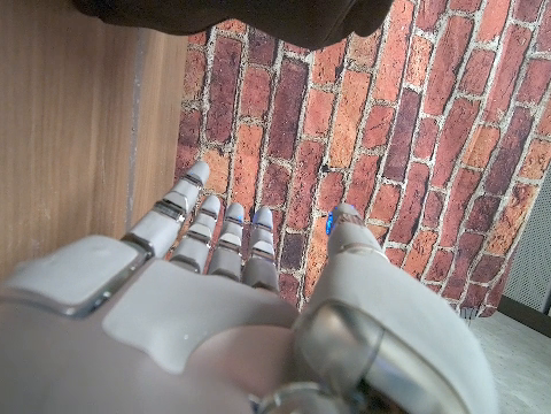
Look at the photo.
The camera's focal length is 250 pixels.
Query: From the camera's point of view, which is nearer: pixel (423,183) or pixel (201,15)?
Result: Pixel (201,15).
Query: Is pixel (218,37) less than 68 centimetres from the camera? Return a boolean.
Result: True
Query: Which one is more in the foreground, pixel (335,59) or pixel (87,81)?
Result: Pixel (87,81).
